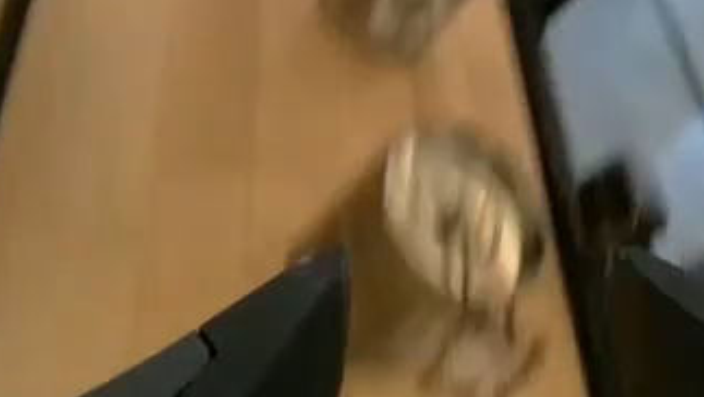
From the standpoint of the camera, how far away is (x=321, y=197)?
0.353 meters

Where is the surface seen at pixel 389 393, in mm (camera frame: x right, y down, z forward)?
(17, 87, 321)

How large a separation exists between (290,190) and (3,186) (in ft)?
0.402

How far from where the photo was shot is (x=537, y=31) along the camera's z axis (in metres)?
0.517

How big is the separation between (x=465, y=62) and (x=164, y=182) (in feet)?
0.751

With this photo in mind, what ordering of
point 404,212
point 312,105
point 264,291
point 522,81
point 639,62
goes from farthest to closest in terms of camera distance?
point 639,62 > point 522,81 > point 312,105 > point 404,212 > point 264,291

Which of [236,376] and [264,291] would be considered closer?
[236,376]

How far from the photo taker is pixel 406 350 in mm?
284

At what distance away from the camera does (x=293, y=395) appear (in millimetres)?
77

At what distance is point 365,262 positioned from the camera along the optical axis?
26.7 centimetres

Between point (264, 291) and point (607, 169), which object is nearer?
point (264, 291)

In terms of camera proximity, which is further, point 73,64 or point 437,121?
point 437,121

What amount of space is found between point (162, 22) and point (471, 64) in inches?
8.07

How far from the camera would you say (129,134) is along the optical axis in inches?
12.59

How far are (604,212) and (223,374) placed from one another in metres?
0.366

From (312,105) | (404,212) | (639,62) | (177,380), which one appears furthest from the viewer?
(639,62)

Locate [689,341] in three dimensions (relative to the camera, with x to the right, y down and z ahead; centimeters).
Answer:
(3.8, 1.6, 7.8)

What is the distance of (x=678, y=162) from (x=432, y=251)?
81.40 inches

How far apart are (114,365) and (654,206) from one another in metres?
0.291

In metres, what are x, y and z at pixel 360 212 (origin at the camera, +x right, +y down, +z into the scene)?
(0.004, 0.005, 0.272)

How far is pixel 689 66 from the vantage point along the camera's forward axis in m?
2.438

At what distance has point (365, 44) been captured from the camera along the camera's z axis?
1.374 ft

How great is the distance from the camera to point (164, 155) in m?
0.323
